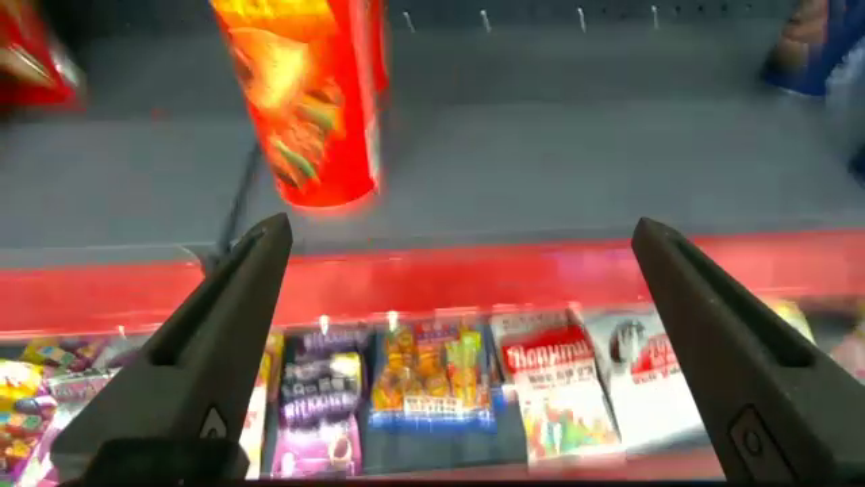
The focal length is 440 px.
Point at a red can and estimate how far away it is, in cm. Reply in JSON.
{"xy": [299, 39], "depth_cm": 18.5}
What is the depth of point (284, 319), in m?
0.242
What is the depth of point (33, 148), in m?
0.302
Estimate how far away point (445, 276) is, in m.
0.238
